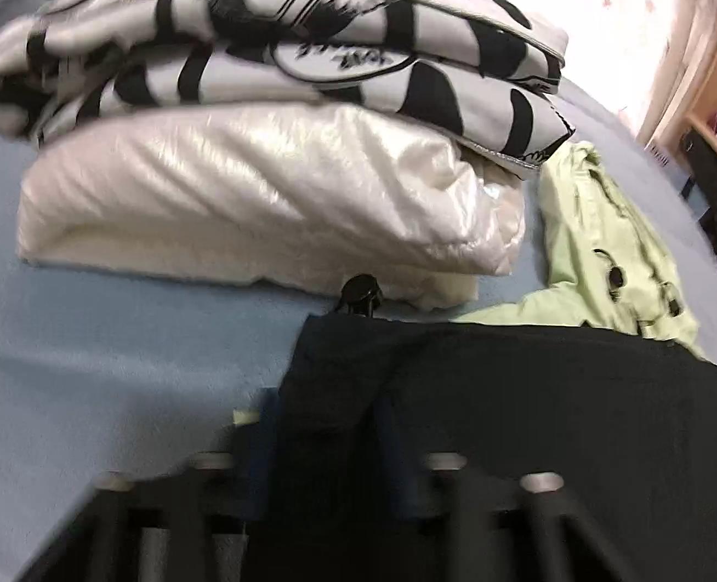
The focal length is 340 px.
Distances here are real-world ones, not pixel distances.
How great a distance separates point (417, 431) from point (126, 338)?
0.465ft

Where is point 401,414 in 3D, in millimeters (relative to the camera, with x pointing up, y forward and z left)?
(-39, 102, -14)

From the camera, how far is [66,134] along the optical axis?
11.5 cm

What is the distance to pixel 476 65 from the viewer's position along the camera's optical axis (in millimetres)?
123

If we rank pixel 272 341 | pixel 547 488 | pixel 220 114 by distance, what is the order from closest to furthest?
pixel 547 488 → pixel 220 114 → pixel 272 341

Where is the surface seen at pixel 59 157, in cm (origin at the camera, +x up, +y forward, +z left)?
(7.3, 11.2, 15.0)

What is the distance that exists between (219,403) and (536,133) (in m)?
0.195

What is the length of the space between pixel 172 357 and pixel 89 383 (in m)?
0.047

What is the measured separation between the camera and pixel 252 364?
149 millimetres

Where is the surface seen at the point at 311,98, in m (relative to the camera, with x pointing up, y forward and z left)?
(0.077, 0.118, 0.017)

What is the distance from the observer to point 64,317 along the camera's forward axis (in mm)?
133

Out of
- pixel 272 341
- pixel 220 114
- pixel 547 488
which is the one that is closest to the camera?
pixel 547 488

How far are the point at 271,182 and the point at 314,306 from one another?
0.074 metres

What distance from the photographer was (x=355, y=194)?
0.120 meters

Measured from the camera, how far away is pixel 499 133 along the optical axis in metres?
0.132

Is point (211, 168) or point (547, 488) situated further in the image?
point (211, 168)

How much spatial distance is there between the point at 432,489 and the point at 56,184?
0.204m

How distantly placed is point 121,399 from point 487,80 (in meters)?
0.222

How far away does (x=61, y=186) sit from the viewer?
11.5 centimetres

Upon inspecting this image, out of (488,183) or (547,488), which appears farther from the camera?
(488,183)

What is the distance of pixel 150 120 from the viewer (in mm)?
114

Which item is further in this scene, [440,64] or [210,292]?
[210,292]

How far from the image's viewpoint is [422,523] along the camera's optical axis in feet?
0.195
